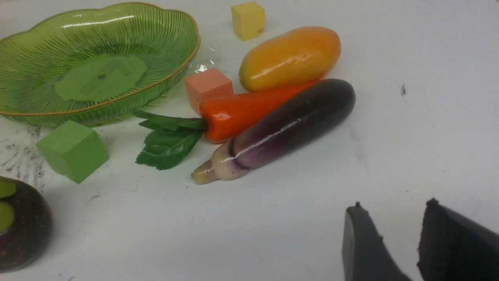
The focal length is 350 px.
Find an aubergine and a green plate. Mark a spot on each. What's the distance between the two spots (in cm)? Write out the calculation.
Aubergine: at (312, 112), depth ~ 30.0 cm
Green plate: at (101, 59), depth ~ 46.7 cm
Gap in the image plane ~ 26.6 cm
Depth gap = 46.7 - 30.0 = 16.7 cm
Straight-line distance = sqrt(gap in the image plane**2 + depth gap**2) = sqrt(26.6**2 + 16.7**2) = 31.4 cm
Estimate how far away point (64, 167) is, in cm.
29.4
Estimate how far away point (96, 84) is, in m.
0.420
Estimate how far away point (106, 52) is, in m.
0.477
